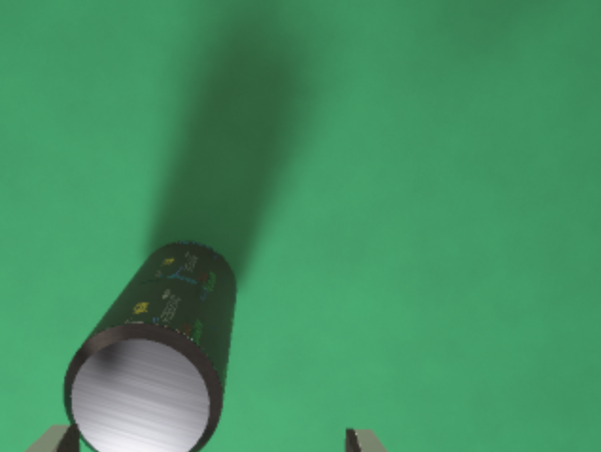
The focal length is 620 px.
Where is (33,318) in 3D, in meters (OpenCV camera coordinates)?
(-0.146, 0.050, 0.321)

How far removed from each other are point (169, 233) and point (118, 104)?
2.73 inches

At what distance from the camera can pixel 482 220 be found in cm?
32.7

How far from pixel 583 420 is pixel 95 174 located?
296 mm

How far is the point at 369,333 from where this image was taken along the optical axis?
334 mm

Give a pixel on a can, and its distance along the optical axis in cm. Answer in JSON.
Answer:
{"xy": [157, 362], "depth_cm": 18.9}

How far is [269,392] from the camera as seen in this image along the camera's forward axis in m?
0.337

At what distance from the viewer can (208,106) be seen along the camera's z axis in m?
0.307

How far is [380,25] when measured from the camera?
1.003 ft

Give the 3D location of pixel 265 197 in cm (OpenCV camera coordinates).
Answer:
(-1.9, -1.4, 31.7)

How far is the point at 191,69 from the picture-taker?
0.995 feet

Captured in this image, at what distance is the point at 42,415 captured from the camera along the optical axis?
0.331 m

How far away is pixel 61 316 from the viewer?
1.055ft
